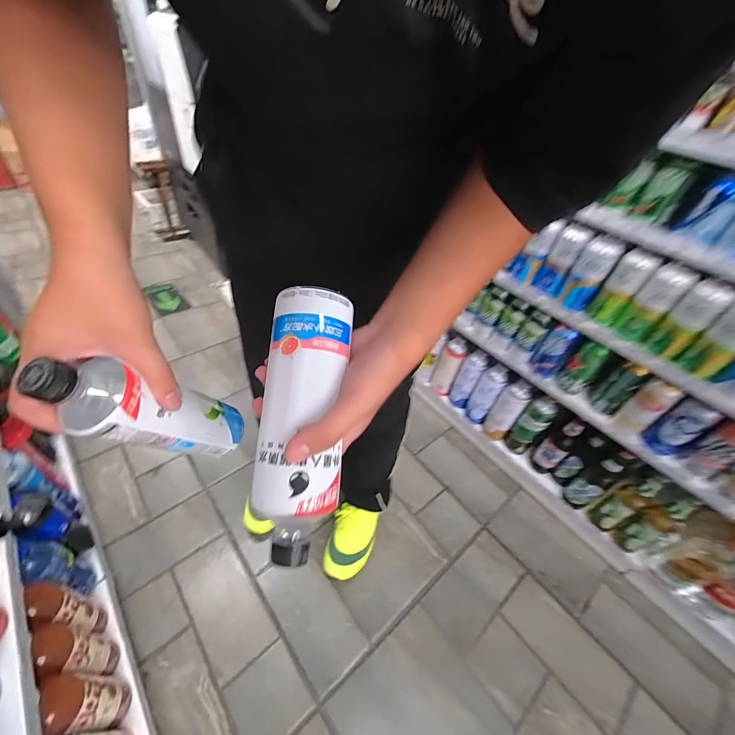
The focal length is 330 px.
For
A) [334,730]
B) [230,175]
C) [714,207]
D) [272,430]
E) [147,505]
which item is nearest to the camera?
[272,430]

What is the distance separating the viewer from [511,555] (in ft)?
3.218

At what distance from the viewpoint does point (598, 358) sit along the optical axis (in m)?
0.805

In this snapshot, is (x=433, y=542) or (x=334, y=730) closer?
(x=334, y=730)

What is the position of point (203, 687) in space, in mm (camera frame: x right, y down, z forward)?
(-353, 686, 716)

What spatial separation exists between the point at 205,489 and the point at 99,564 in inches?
11.14

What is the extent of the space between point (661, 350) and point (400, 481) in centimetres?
75.5

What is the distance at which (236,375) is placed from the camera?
4.623 feet

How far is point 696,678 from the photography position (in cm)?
78.4

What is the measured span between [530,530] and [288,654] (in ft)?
2.504

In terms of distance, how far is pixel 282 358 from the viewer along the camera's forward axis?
25.8 centimetres

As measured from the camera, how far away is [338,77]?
290 mm

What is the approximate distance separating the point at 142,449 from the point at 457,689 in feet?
3.623

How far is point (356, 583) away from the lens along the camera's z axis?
87.9 centimetres

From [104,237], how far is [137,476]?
1.011 meters

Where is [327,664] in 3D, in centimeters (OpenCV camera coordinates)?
(-9.2, 67.6, 76.0)

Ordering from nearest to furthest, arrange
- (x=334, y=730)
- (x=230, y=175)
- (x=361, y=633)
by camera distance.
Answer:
(x=230, y=175)
(x=334, y=730)
(x=361, y=633)

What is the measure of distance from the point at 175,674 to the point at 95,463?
628 millimetres

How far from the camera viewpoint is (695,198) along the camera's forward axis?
612mm

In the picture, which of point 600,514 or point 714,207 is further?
point 600,514

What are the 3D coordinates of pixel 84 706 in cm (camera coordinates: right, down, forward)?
(-42.6, 50.9, 50.1)

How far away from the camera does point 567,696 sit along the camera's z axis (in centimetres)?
77.7
